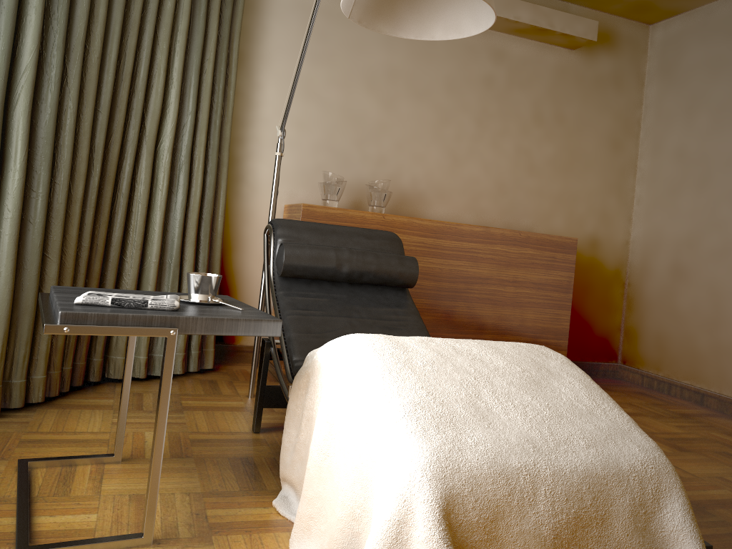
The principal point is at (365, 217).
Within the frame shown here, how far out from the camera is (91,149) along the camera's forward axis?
8.30 ft

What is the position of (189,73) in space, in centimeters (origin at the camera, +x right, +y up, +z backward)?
(-83, 68, -299)

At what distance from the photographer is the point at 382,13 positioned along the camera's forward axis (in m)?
2.02

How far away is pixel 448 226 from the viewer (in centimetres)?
343

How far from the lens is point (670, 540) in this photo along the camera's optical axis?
1204 mm

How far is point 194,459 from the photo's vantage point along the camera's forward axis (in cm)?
199

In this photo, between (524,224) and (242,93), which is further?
(524,224)

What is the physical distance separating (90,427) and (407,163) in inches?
90.3

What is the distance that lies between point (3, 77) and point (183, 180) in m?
0.97

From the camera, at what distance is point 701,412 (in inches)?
138

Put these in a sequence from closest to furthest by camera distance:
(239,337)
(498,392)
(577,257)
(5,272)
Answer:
(498,392) < (5,272) < (239,337) < (577,257)

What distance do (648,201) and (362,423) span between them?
3.58 meters

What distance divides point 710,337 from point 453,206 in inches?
66.3

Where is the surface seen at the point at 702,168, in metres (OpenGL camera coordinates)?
(2.08, 0.30, -3.90)

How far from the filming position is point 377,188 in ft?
11.1

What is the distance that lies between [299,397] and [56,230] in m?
1.23

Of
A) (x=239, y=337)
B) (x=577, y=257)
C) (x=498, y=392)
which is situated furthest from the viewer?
(x=577, y=257)

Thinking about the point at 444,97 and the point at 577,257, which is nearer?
the point at 444,97

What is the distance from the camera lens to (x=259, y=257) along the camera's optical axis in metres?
3.52

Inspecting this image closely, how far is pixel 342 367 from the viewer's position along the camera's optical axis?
1.45 metres

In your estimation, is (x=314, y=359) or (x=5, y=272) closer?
(x=314, y=359)

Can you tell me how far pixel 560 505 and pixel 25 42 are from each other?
217 cm

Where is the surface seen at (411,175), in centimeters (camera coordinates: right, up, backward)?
(28, 26, -384)
